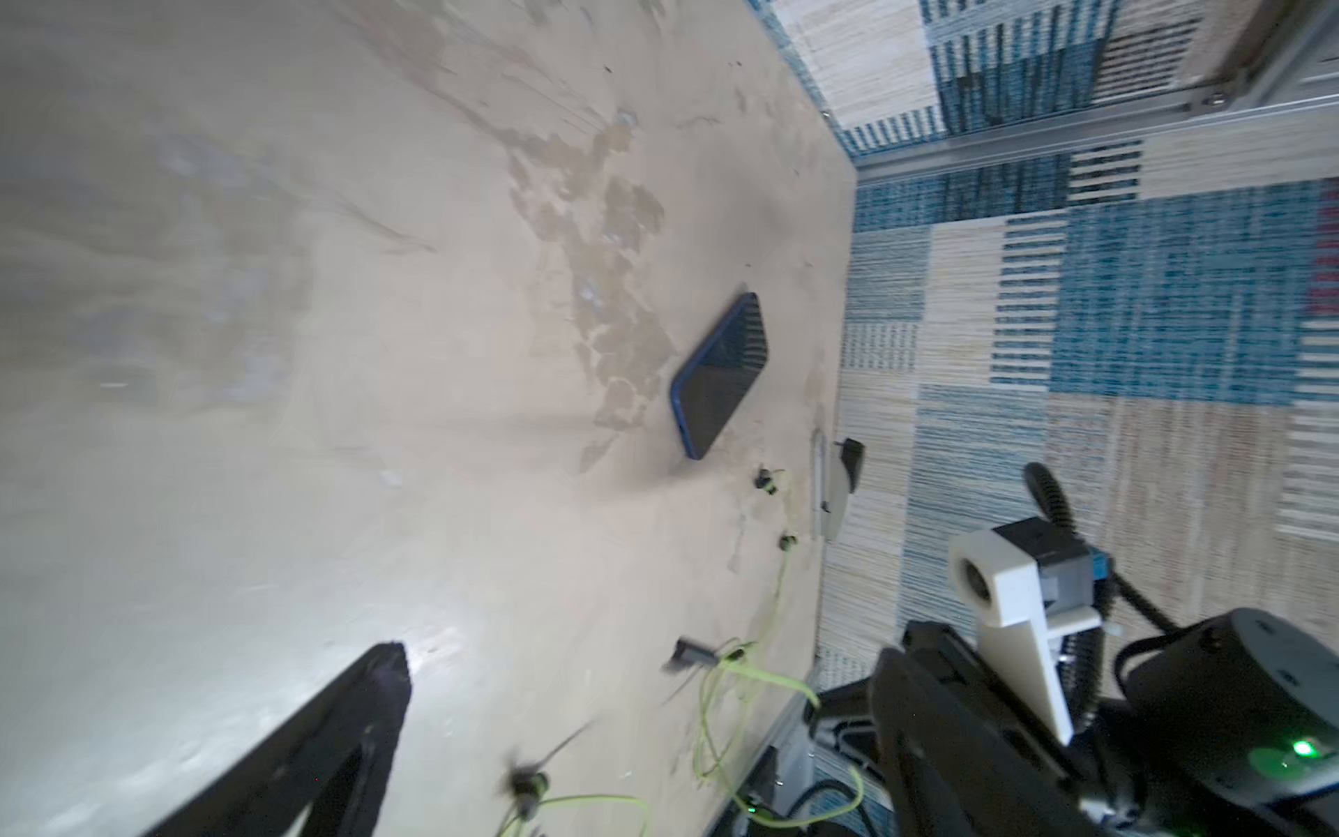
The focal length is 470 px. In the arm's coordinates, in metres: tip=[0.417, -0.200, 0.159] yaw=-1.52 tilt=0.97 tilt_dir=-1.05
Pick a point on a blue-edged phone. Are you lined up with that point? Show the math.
Blue-edged phone: pixel (721, 376)
Where the gripper would land, going straight down: (363, 527)
Error right in the picture ≈ 0.263 m
Error up in the picture ≈ 0.049 m
Picture right, in the arm's axes = (cos(yaw), sin(yaw)) = (cos(-1.52), sin(-1.52)) = (0.051, -0.999)
Picture up, in the arm's axes = (-sin(yaw), cos(yaw)) = (0.999, 0.051)
Move = error right × picture right + error up × picture up = 0.263 × (0.051, -0.999) + 0.049 × (0.999, 0.051) = (0.062, -0.260) m
Target = tip + move = (0.417, -0.200) + (0.062, -0.260) = (0.479, -0.460) m
Length of the move = √(0.062² + (-0.260)²) = 0.267 m
Lined up (within 0.02 m)? 0.267 ≥ 0.02, so no
